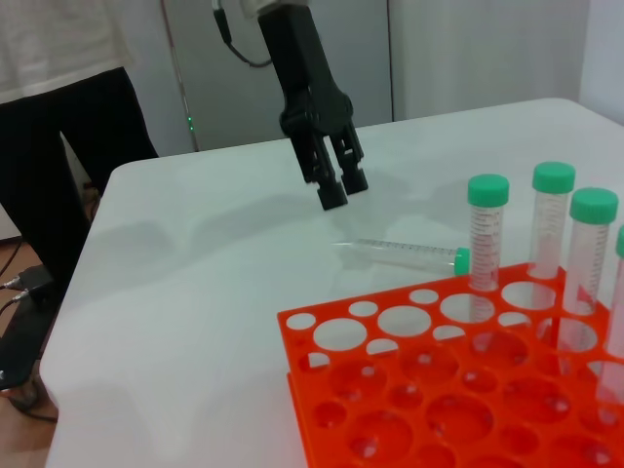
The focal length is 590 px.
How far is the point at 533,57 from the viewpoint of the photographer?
87.3 cm

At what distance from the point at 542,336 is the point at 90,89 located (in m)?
1.108

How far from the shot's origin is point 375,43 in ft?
4.931

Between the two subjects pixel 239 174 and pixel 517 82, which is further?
pixel 517 82

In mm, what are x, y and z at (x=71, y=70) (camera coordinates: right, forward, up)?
(-458, 1106, 307)

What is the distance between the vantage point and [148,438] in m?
0.344

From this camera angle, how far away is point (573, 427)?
0.257 metres

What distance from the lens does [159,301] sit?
0.463 m

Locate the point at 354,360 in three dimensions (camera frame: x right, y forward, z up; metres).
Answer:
(0.018, 0.300, -0.063)

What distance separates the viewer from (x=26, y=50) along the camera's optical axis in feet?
3.426

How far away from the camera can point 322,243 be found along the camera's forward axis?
0.523 m

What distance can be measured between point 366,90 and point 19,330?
1.046 meters

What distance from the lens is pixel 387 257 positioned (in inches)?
19.47

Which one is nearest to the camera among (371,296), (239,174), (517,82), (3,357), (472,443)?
(472,443)

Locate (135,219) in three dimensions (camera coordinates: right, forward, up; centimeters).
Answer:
(-18.2, 58.9, 1.6)

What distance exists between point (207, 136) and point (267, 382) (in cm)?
141.6

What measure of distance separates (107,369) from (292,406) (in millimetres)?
133

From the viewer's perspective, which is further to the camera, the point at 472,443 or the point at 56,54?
the point at 56,54

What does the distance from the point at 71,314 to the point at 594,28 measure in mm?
671

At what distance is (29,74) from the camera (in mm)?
1064

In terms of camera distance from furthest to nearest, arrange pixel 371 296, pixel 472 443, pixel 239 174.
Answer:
1. pixel 239 174
2. pixel 371 296
3. pixel 472 443

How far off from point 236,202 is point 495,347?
0.359 metres
